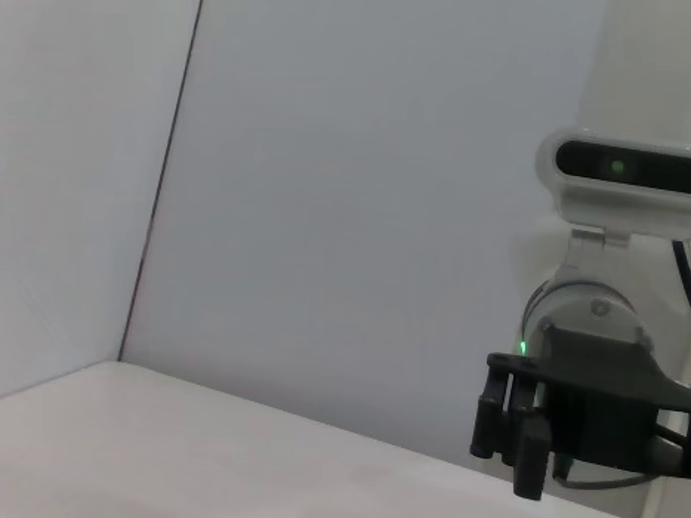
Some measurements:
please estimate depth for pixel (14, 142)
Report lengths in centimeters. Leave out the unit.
65.5
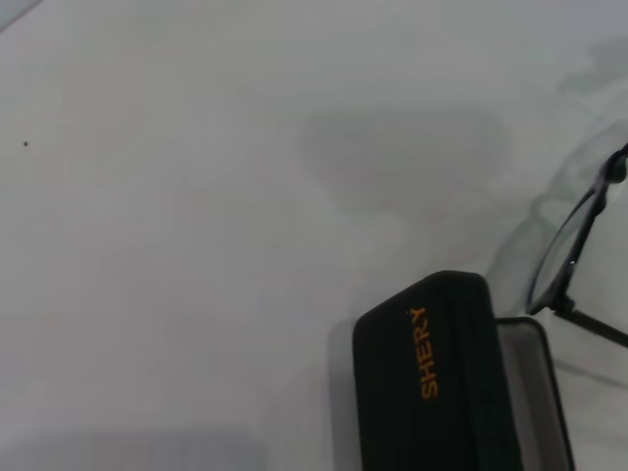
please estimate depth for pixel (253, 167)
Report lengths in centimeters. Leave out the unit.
28.0
